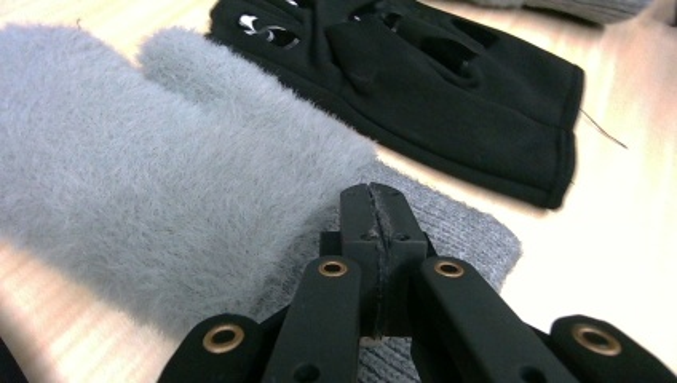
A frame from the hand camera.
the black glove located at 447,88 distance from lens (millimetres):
159
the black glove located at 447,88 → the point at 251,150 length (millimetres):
93
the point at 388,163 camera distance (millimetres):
155
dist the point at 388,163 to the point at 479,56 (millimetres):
74
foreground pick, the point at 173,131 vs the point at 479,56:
point at 173,131
